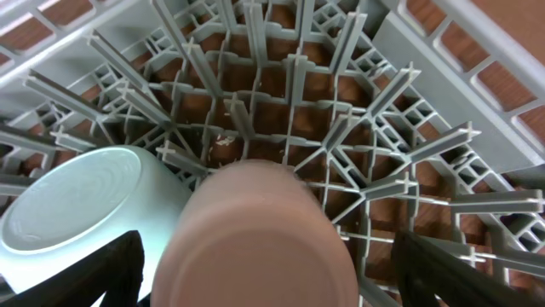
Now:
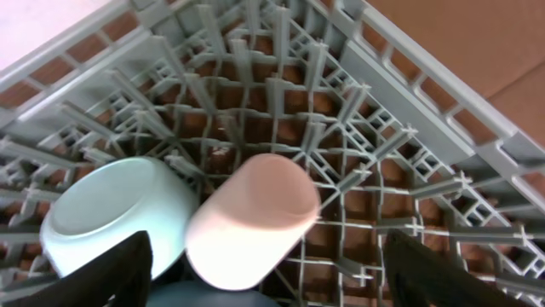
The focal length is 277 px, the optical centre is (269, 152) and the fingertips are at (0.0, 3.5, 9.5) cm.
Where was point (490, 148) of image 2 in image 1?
out of view
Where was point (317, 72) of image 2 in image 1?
[346, 50]
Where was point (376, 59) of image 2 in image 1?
[424, 37]
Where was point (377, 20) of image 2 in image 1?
out of view
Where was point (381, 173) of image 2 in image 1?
[415, 178]
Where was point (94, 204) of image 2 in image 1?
[63, 206]
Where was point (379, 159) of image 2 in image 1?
[415, 162]
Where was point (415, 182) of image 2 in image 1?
[457, 192]
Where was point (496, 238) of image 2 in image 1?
out of view
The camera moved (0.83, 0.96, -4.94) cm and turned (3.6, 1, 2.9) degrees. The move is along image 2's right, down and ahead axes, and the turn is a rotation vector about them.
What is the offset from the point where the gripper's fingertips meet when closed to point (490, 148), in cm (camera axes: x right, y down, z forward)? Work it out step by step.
Same point in image 1: out of view, so can't triangulate
Depth ~ 23.7 cm
Right of the camera ~ 19.1 cm
Down from the camera ~ -0.3 cm
From the fingertips = (right, down, depth) - fingertips = (19.1, -0.3, 23.7) - (0.0, 3.5, 9.5) = (19.1, -3.8, 14.2) cm
Between the fingers? no
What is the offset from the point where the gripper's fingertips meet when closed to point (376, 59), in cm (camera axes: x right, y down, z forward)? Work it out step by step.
Same point in image 1: (424, 37)
Lens distortion: small
Corrected for the turn = (424, 37) rotated by (-3.6, -1, -2.9) degrees = (409, 51)
Shift in x = 409 - 376 = 33 px
Pixels from centre = 409 - 269 = 140 px
Depth = (focal length * move right - pixels from centre * move ahead) / shift = (277 * 0.83 - 140 * (-4.94)) / 33 = (229.91 - (-691.6)) / 33 = 921.51 / 33 = 27.9 cm
Right of the camera = (x - centre x) * depth / focal length = (376 - 269) * 27.9 / 277 = 10.8 cm
Down from the camera = (y - centre y) * depth / focal length = (59 - 152) * 27.9 / 277 = -9.4 cm
From the fingertips = (right, down, depth) - fingertips = (10.8, -9.4, 27.9) - (0.0, 3.5, 9.5) = (10.8, -12.9, 18.4) cm
Between the fingers? no
